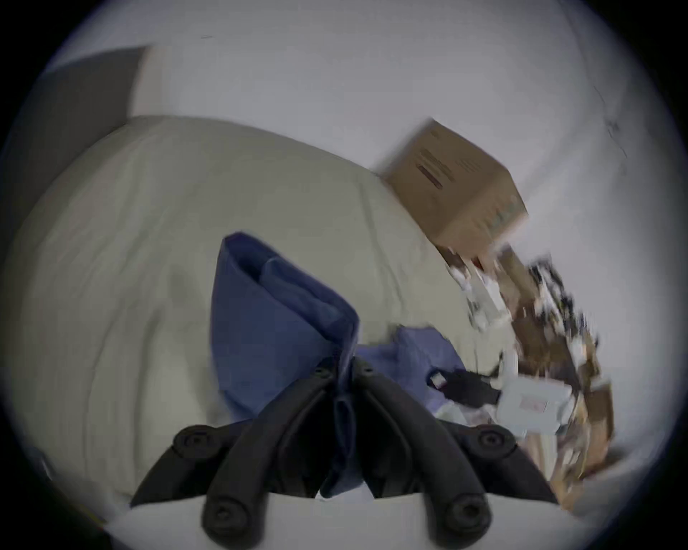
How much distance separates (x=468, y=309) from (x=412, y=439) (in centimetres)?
77.4

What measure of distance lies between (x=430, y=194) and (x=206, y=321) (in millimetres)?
1009

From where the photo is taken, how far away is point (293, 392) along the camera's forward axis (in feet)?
0.243

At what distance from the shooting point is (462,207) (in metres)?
0.748

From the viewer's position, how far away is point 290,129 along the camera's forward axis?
79.7 centimetres

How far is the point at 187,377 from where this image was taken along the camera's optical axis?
0.590 ft

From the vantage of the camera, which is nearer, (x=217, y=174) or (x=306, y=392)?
(x=306, y=392)

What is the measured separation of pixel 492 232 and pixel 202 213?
124.8 cm

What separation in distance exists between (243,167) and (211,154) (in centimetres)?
12.5

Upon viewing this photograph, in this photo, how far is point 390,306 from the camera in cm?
44.4

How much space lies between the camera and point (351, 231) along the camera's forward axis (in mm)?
550

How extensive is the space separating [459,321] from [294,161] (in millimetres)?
797

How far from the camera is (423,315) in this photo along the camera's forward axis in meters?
0.490

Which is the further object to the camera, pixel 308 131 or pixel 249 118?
pixel 308 131

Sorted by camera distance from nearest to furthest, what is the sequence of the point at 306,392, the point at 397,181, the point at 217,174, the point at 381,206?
the point at 306,392
the point at 217,174
the point at 381,206
the point at 397,181

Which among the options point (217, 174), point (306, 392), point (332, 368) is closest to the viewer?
point (306, 392)

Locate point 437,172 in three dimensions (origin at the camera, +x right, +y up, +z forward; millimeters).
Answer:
(462, 515, 859)

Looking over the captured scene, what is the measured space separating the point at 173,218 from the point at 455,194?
3.231ft

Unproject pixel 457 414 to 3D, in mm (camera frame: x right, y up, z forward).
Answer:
(258, -317, 351)

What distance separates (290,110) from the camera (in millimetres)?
716

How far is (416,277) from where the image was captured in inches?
23.02

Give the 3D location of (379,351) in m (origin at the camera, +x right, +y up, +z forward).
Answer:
(0.062, -0.132, 0.340)

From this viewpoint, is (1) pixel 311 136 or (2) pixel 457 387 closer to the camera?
(2) pixel 457 387
